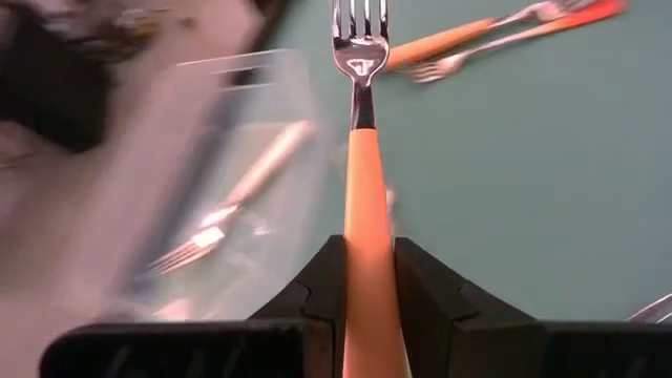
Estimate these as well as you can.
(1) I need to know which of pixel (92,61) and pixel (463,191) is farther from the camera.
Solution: Pixel (92,61).
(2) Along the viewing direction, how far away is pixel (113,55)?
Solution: 2.37 m.
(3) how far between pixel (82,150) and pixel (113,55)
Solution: 0.82 m.
